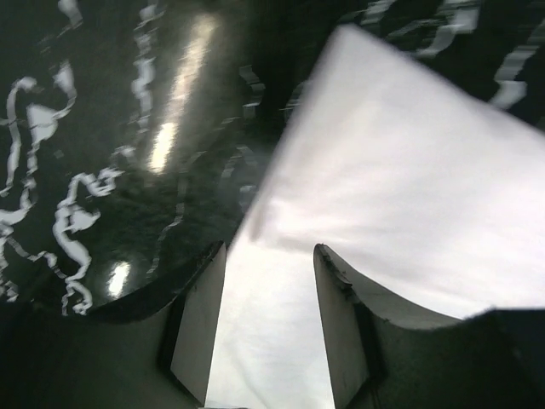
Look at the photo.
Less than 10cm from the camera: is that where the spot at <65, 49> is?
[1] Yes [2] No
[2] No
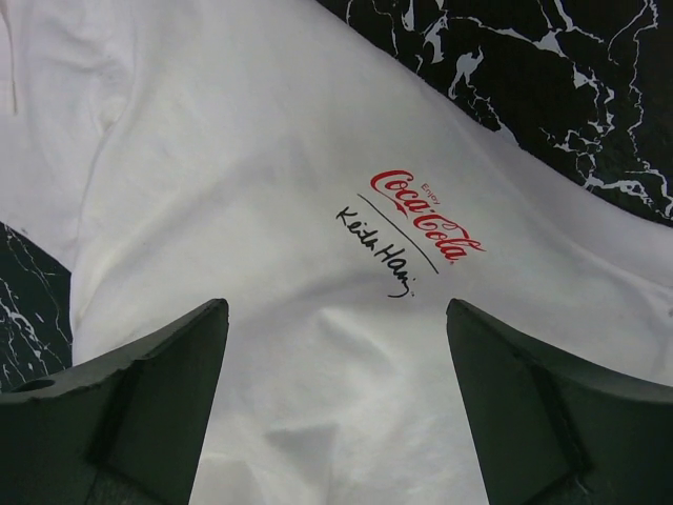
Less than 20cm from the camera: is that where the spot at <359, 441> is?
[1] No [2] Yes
[1] No
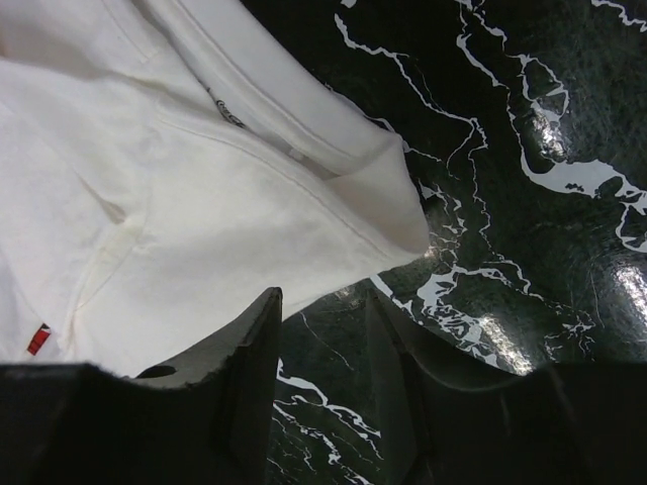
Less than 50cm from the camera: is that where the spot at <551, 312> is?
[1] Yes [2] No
[1] Yes
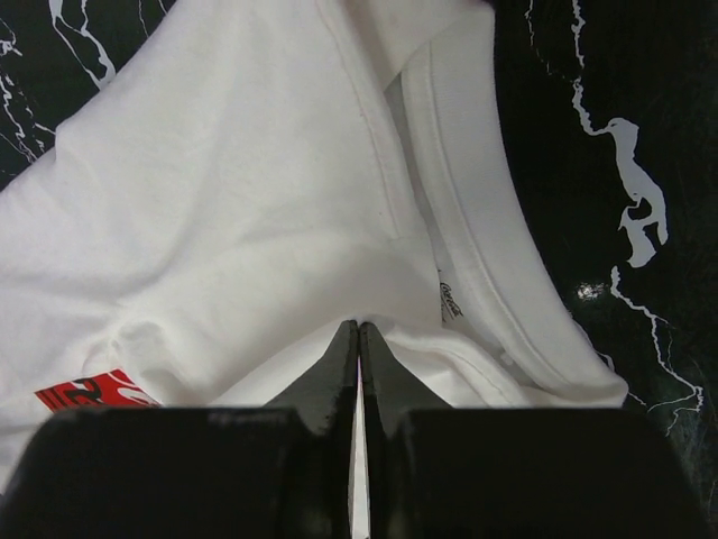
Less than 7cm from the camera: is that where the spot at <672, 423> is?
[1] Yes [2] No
[2] No
